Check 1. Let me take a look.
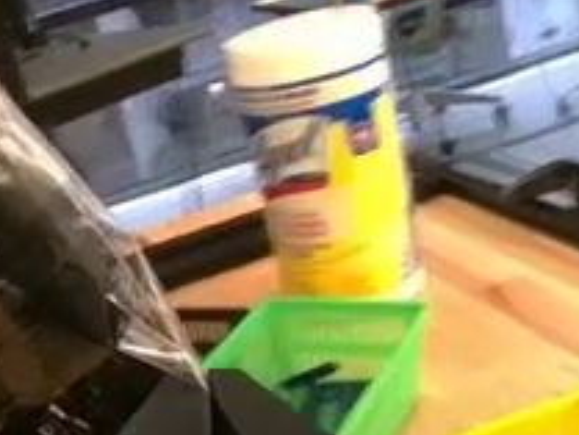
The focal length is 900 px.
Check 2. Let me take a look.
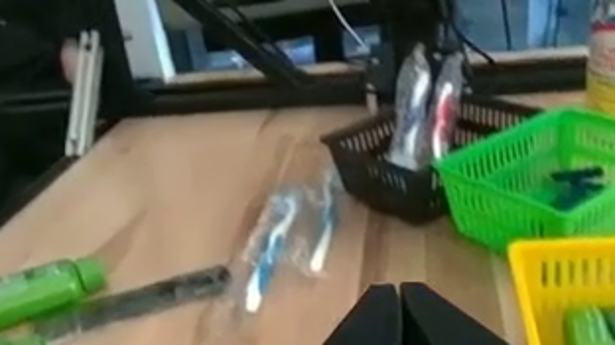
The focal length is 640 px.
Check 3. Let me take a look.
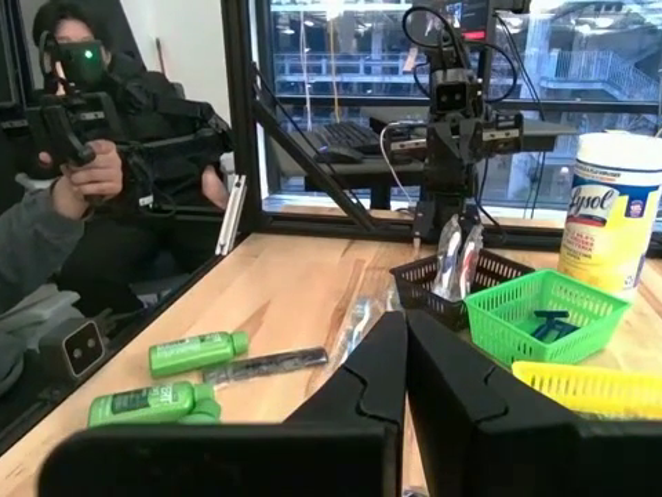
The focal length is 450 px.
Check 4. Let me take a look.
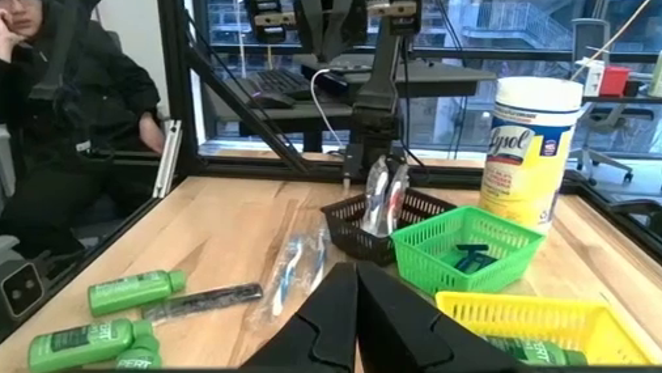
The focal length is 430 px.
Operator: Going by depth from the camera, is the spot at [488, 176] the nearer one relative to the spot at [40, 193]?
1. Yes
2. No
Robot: 1
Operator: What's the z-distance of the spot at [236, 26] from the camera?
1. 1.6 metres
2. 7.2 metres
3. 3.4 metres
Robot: 3
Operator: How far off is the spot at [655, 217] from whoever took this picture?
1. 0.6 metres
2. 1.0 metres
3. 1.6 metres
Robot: 1
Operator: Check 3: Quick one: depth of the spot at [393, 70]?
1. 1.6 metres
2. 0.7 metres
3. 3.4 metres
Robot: 3
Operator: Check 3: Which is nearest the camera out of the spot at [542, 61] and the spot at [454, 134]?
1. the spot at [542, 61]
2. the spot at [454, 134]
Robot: 2
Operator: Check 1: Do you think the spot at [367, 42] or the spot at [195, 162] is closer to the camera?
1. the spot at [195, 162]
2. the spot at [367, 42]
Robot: 2
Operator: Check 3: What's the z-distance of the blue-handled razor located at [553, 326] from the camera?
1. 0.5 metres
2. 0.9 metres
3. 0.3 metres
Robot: 1
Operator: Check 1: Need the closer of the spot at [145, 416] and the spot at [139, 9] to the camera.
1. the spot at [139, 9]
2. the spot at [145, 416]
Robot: 2
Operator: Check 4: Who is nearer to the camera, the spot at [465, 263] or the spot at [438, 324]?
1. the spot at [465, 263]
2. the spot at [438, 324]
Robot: 2
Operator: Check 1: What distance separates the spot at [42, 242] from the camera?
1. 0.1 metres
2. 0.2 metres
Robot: 1
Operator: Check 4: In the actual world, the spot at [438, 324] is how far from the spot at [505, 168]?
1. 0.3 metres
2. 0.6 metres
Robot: 2
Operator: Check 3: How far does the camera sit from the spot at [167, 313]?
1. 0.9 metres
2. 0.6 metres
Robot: 2
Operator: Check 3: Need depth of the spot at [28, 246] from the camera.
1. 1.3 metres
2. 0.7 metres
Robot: 2
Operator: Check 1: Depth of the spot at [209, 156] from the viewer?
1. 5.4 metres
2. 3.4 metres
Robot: 2
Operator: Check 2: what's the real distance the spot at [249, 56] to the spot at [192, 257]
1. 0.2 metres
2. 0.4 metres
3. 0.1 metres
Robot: 2
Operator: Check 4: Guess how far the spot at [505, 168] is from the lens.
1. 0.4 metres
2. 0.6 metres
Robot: 2
